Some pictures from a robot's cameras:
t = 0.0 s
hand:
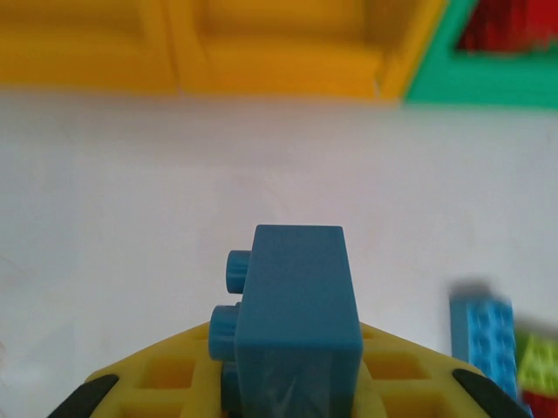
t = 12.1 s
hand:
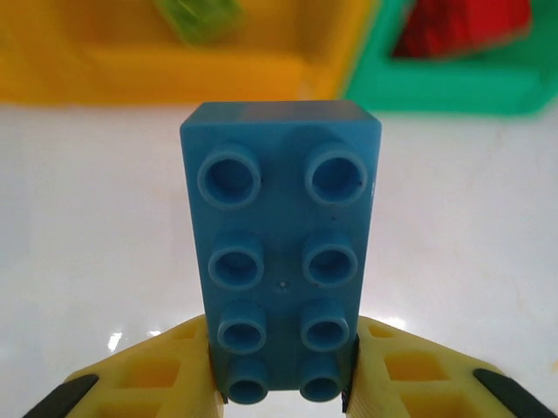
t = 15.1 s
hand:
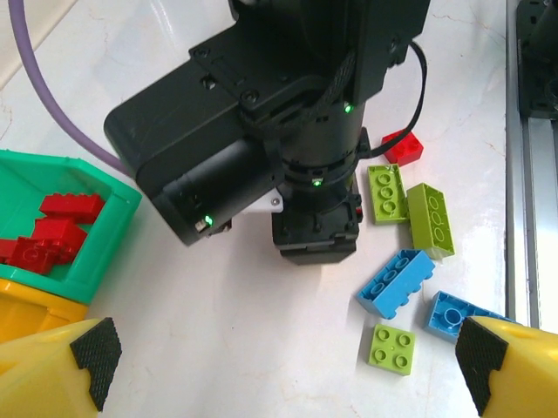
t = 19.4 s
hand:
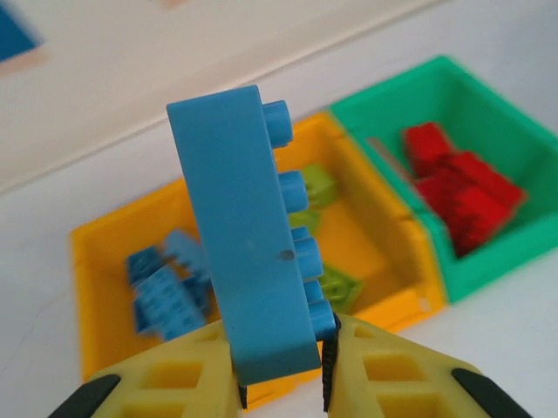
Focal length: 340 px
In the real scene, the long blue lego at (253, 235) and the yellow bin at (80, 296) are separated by 23.5cm, point to point.
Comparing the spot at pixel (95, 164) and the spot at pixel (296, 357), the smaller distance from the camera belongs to the spot at pixel (296, 357).
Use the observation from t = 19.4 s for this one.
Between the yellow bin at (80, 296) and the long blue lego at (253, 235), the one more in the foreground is the long blue lego.
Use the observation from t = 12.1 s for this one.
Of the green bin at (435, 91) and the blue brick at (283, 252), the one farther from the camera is the green bin.
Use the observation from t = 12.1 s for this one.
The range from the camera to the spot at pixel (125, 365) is 6.6cm.
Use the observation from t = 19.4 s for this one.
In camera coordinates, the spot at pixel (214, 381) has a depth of 6.0cm.
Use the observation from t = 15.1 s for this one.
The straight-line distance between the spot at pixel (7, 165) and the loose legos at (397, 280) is 40.9cm.
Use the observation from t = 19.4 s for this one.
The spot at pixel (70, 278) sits 35.5cm from the camera.
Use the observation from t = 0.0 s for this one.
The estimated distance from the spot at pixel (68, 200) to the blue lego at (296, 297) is 19.4cm.
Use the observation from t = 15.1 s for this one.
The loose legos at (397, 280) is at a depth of 27.8cm.
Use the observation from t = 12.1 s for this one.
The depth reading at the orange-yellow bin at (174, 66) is 14.1cm.
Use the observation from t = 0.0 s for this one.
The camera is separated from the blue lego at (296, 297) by 5.7cm.
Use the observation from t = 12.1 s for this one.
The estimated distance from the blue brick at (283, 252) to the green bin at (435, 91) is 14.8cm.
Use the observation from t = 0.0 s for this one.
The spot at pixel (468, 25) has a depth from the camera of 18.9cm.
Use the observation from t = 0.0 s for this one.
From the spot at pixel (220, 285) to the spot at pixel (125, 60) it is 13.5cm.
